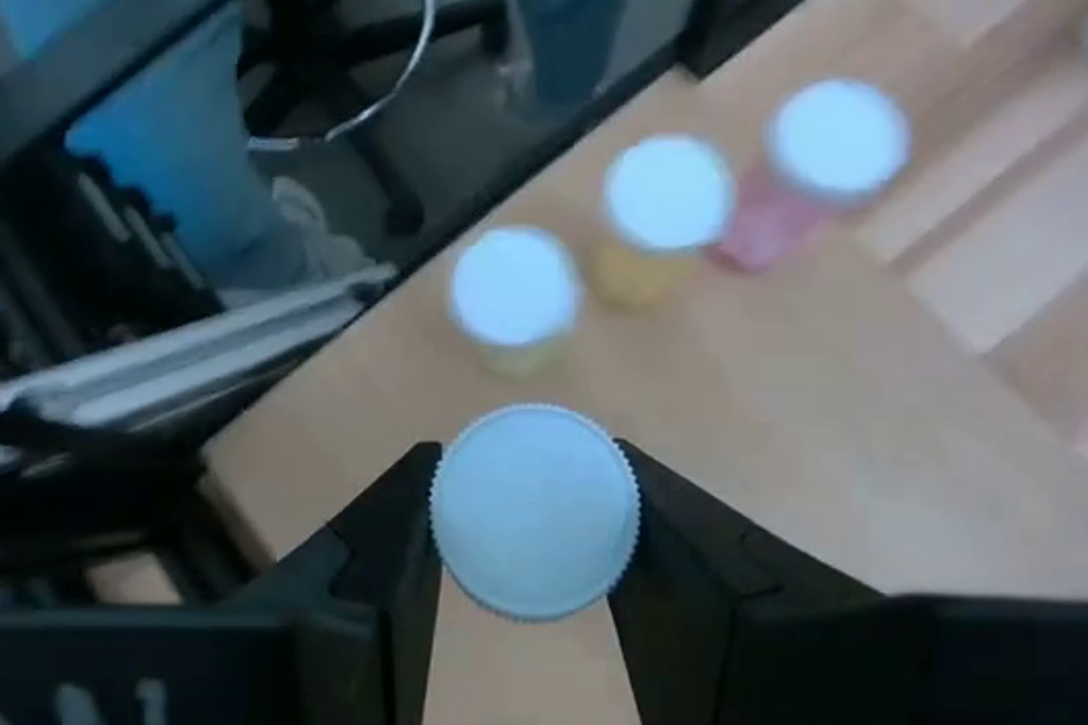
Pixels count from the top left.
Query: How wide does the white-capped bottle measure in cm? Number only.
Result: 2.6
